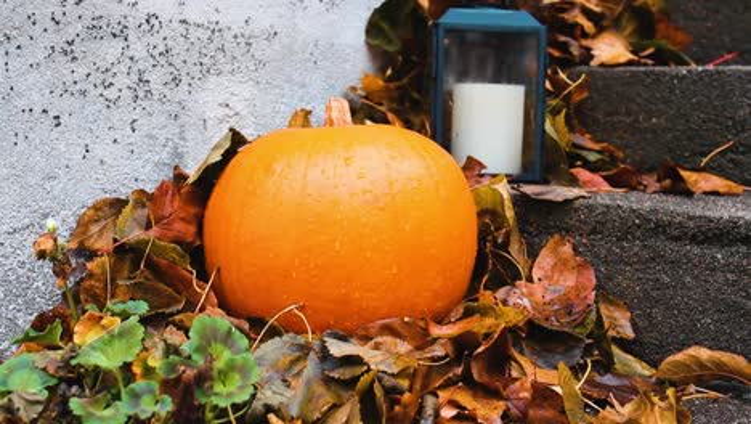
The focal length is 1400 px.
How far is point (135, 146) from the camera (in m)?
1.52
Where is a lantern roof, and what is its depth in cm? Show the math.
Pixel: (488, 20)
Edges: (440, 18), (541, 26)
Size in the image = √((541 - 440)² + (26 - 18)²) = 101 px
Real size ≈ 11.8 cm
Depth = focal length × real size / size in the image = 1400 × 11.8 / 101 = 163.6 cm
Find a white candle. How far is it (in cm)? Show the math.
Pixel: (488, 124)
Edges: (479, 82), (499, 172)
Size in the image = √((499 - 479)² + (172 - 82)²) = 92 px
Real size ≈ 10.9 cm
Depth = focal length × real size / size in the image = 1400 × 10.9 / 92 = 165.9 cm
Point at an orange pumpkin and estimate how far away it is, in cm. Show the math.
Pixel: (342, 228)
Edges: (204, 232), (474, 222)
Size in the image = √((474 - 204)² + (232 - 222)²) = 270 px
Real size ≈ 27.3 cm
Depth = focal length × real size / size in the image = 1400 × 27.3 / 270 = 141.6 cm
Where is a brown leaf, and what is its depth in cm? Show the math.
Pixel: (479, 322)
Edges: (429, 331), (522, 313)
Size in the image = √((522 - 429)² + (331 - 313)²) = 95 px
Real size ≈ 9.6 cm
Depth = focal length × real size / size in the image = 1400 × 9.6 / 95 = 141.5 cm
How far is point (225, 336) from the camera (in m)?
1.24
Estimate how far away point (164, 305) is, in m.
1.42
